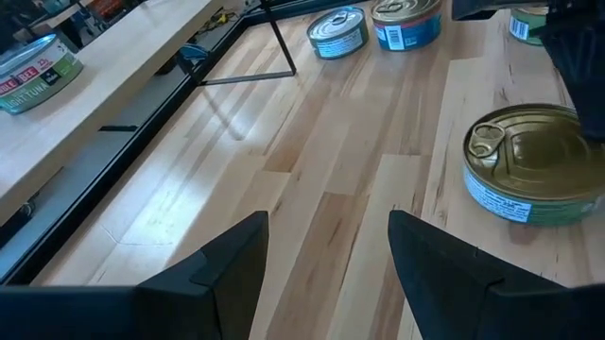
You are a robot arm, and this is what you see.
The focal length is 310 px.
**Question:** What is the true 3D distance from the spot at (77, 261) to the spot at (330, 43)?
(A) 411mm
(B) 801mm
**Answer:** (A) 411mm

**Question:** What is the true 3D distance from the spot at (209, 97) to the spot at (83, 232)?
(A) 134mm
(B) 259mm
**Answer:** (B) 259mm

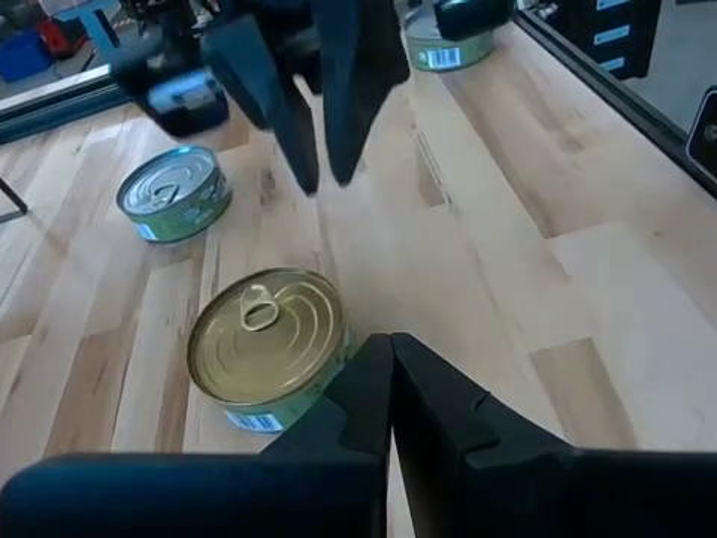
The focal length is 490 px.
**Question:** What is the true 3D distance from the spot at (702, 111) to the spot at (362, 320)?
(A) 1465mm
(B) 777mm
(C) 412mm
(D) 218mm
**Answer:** (D) 218mm

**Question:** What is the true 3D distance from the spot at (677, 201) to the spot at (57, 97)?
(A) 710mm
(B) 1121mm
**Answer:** (A) 710mm

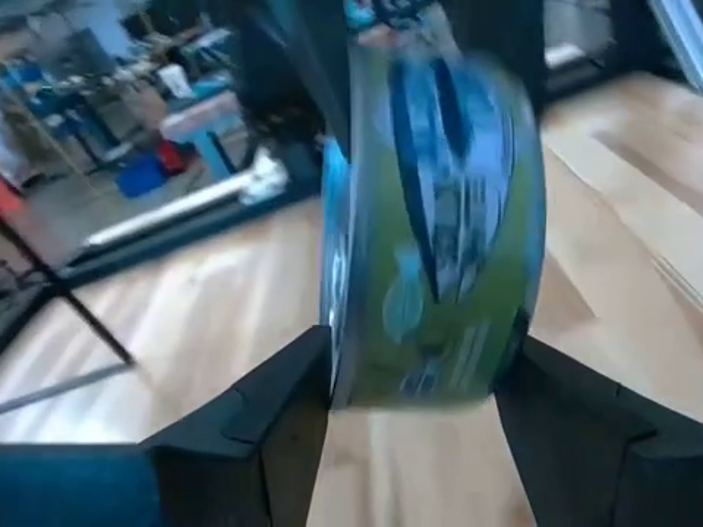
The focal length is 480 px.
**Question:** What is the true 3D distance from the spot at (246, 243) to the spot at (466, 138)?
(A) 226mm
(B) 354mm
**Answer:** (B) 354mm

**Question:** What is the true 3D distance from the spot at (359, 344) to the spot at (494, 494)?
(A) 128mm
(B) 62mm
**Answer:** (A) 128mm

